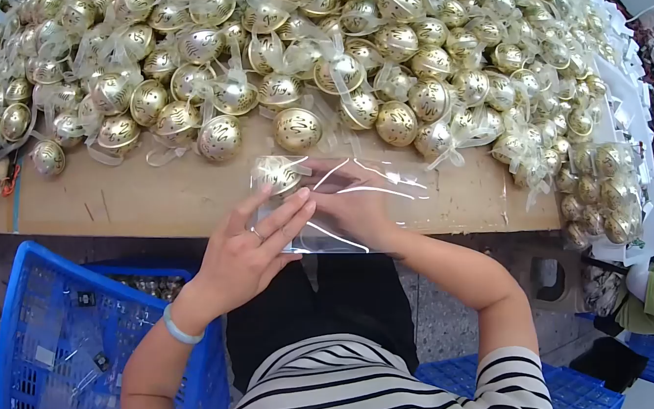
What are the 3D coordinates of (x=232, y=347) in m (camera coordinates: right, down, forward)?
(-0.176, 0.265, 0.494)

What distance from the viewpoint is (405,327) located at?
1.824 feet

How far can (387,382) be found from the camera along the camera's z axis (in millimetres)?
256

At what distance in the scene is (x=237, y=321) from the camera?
1.669ft

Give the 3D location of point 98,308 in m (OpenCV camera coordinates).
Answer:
(-0.663, 0.291, 0.644)

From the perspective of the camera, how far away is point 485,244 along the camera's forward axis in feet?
4.215

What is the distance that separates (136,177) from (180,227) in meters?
0.097

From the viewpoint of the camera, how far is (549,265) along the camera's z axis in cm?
136.5

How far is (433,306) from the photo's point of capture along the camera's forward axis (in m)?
1.203

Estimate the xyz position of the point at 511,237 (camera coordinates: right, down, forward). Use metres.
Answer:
(0.852, 0.143, 1.192)

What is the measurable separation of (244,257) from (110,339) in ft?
2.349

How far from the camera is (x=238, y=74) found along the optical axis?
0.324 meters

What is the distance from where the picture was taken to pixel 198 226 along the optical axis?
1.174 feet

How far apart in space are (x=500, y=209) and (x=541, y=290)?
53.18 inches

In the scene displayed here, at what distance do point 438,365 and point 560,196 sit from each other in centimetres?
99.9

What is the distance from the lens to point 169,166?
14.01 inches
